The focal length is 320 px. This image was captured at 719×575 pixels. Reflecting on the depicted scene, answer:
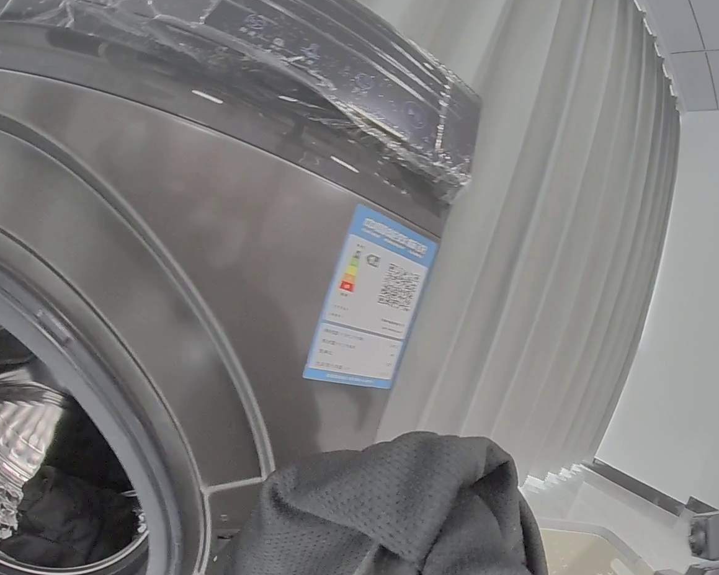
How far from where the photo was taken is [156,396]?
165 millimetres

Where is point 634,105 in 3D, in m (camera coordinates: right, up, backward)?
(1.289, 0.980, -1.149)

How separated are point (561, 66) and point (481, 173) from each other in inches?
22.67

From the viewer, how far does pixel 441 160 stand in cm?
20.2

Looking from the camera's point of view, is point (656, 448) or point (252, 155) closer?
point (252, 155)

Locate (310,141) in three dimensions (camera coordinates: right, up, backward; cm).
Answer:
(-2.8, 8.0, -17.4)

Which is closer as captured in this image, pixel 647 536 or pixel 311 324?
pixel 311 324

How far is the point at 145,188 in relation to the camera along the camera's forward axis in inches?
5.71

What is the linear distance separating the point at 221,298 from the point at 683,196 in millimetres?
2837

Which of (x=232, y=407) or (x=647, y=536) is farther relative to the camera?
(x=647, y=536)

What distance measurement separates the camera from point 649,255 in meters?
1.49

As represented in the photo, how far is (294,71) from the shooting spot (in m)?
0.16

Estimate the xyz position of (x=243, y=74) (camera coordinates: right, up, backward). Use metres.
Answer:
(-0.061, 0.108, -0.149)

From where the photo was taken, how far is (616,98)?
3.438ft

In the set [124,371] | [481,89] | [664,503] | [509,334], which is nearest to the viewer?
[124,371]

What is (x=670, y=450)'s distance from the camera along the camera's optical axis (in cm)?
123.6

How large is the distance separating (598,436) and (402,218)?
2.27 metres

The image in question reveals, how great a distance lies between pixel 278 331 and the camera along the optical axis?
18.3cm

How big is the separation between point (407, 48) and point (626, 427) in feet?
7.89

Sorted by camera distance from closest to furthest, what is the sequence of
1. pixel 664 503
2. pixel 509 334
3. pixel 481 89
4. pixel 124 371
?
pixel 124 371 → pixel 481 89 → pixel 509 334 → pixel 664 503

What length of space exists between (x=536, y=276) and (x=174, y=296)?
1.02 metres

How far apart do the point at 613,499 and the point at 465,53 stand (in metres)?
2.17

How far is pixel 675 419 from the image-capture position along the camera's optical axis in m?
1.28
